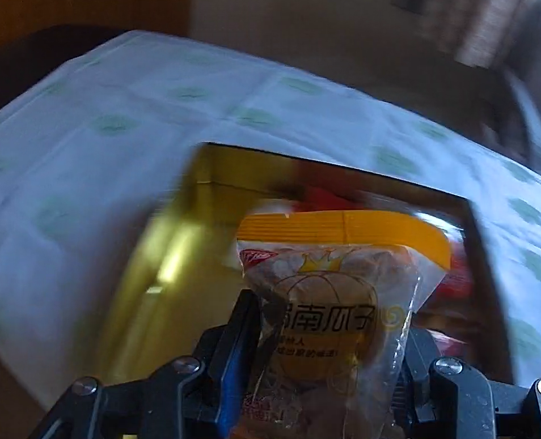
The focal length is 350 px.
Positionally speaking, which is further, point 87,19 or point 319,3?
point 319,3

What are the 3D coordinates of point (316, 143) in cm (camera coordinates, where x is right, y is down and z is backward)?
(5.5, -9.3, -41.8)

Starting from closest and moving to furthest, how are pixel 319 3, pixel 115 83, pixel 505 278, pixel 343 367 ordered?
1. pixel 343 367
2. pixel 505 278
3. pixel 115 83
4. pixel 319 3

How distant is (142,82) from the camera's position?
483 mm

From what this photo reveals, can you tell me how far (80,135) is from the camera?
392 mm

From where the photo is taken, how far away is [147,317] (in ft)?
0.83

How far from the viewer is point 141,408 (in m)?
0.07

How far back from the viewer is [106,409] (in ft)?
0.23

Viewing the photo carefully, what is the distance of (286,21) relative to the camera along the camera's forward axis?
1366mm

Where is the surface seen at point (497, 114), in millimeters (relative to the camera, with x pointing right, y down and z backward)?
(808, -378, -1017)

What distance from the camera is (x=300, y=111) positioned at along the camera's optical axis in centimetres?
46.4

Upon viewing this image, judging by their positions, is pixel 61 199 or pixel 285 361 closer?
pixel 285 361

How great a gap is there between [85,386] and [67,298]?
22.5 centimetres

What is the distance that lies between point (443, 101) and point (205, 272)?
136.6cm

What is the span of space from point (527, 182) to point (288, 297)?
53.6 cm

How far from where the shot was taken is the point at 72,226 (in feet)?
0.99

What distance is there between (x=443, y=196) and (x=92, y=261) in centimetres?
33.5

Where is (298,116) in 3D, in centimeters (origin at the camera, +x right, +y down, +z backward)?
(3.6, -13.9, -45.6)

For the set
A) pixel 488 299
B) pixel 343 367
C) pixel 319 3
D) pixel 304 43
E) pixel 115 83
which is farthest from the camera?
pixel 304 43

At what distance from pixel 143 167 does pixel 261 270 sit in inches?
11.88

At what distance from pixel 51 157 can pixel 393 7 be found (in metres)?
1.30

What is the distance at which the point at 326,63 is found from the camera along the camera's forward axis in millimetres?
1421

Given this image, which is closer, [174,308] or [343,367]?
[343,367]
